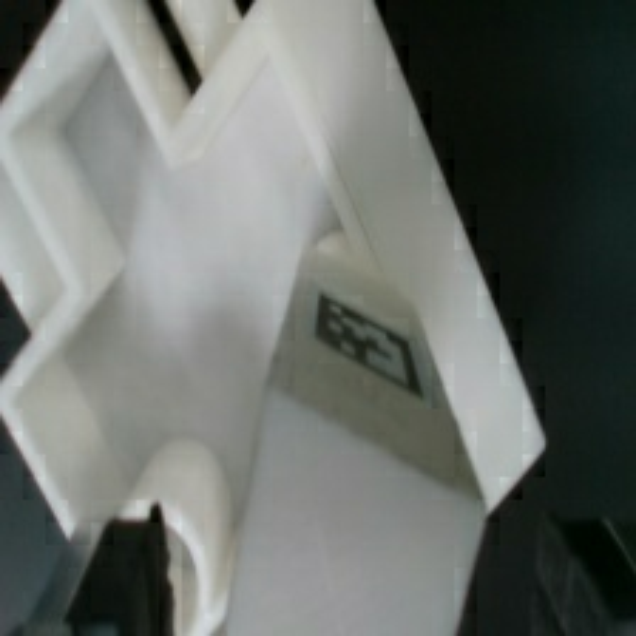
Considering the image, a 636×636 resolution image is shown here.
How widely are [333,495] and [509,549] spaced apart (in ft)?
0.406

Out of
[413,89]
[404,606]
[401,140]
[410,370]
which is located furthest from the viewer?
[413,89]

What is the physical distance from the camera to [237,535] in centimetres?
16.1

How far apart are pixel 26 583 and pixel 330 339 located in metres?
0.156

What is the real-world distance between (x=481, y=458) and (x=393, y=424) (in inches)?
2.67

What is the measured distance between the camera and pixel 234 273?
15.1cm

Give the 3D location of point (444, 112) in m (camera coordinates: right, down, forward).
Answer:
(0.038, -0.035, 0.141)

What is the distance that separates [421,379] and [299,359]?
0.028 metres

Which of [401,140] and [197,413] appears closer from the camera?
[401,140]

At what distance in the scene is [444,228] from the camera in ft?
0.388

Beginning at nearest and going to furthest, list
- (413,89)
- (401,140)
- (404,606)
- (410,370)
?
1. (404,606)
2. (410,370)
3. (401,140)
4. (413,89)

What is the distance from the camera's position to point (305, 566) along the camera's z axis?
64 millimetres

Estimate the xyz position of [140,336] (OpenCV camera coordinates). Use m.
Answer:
(-0.063, 0.005, 0.156)

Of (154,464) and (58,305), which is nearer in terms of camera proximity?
(58,305)

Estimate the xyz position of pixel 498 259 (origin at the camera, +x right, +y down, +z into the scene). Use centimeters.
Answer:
(5.7, -1.0, 14.7)

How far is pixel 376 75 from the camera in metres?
0.114

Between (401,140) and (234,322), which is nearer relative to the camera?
(401,140)

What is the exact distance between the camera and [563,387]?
15.2 cm

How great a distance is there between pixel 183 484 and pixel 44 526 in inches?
2.61

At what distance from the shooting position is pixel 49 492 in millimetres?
136

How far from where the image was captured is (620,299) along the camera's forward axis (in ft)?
0.482

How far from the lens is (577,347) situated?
0.150 metres

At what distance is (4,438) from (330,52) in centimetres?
14.3
